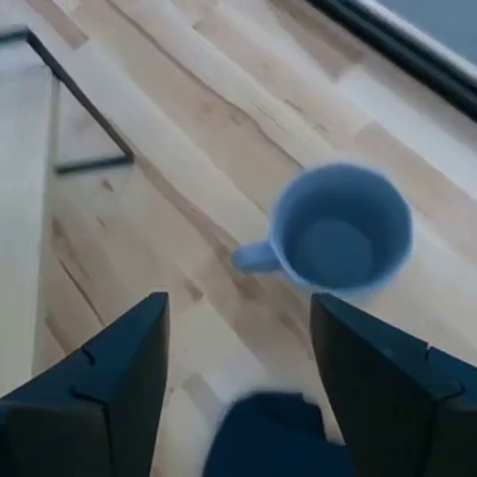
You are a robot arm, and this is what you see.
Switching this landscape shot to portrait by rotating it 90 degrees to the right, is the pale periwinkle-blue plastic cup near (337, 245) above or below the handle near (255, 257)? below
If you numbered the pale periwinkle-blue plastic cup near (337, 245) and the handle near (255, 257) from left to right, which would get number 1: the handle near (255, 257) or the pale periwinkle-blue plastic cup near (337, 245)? the handle
